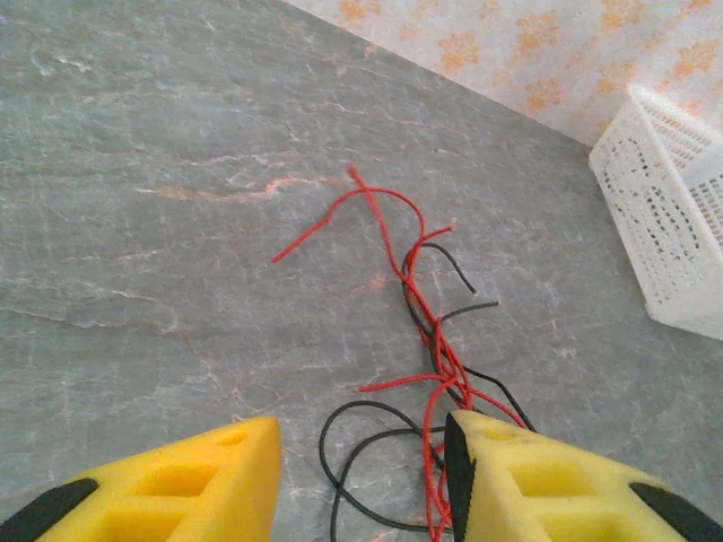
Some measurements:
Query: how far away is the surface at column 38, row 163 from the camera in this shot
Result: 0.278 m, roughly.
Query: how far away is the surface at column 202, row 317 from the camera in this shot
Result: 0.277 m, roughly.
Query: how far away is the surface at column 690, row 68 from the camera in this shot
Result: 0.582 m, roughly.
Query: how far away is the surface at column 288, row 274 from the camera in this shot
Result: 0.321 m, roughly.
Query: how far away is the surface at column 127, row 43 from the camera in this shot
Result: 0.360 m, roughly.
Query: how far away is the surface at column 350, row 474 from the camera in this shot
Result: 0.270 m, roughly.
